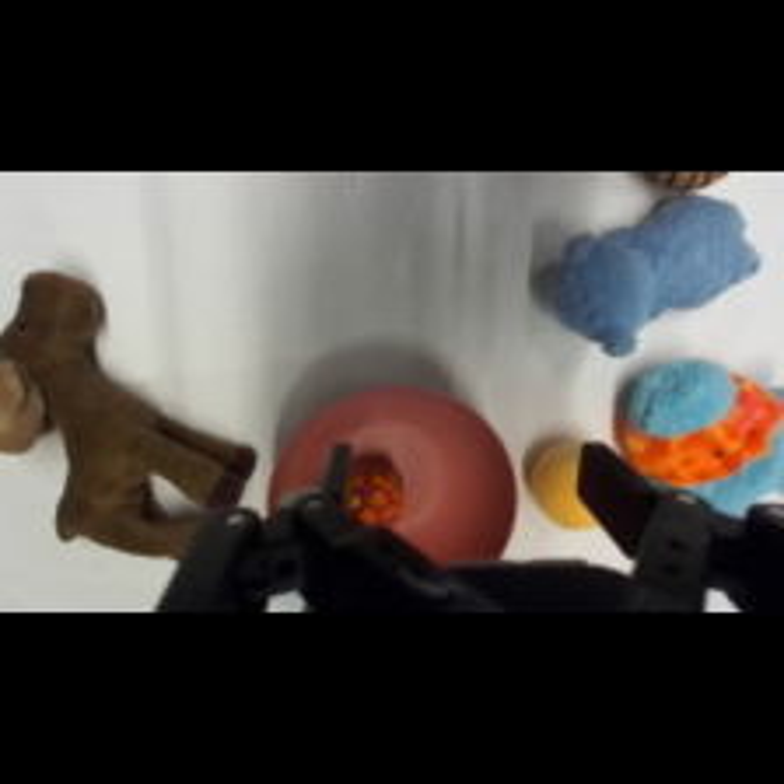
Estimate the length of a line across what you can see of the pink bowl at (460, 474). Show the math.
True span ≈ 16.4 cm
Edges: (297, 433), (517, 503)
Span in the image = √((517 − 297)² + (503 − 433)²) = 231 px
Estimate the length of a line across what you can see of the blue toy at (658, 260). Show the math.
True span ≈ 14.4 cm
Edges: (565, 320), (736, 210)
Span in the image = √((736 − 565)² + (320 − 210)²) = 203 px
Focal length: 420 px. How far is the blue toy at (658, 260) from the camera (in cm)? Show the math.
Depth = focal length × true span / span in the image = 420 × 14.4 / 203 = 29.8 cm
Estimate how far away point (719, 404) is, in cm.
30.2
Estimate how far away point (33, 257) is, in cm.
29.6
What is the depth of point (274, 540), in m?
0.103
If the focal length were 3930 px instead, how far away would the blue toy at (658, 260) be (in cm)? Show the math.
Depth = focal length × true span / span in the image = 3930 × 14.4 / 203 = 278.8 cm
